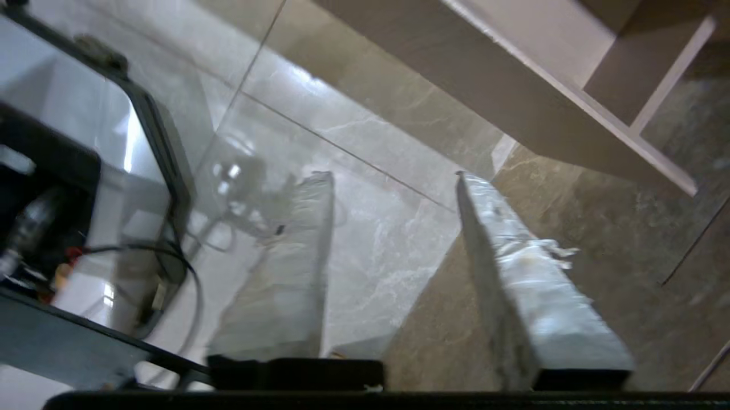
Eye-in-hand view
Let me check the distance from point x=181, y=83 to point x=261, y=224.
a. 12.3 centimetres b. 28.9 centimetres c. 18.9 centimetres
b.
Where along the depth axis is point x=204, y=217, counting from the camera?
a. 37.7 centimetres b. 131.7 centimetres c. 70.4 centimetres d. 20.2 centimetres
c.
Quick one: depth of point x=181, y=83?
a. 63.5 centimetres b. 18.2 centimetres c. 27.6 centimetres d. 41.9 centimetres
a.
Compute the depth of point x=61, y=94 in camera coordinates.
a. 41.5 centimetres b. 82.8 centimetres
a.
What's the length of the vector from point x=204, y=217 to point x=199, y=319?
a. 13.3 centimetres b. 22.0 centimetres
b.
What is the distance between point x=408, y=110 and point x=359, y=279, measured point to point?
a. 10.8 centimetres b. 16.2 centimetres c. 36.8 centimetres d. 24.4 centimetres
c.
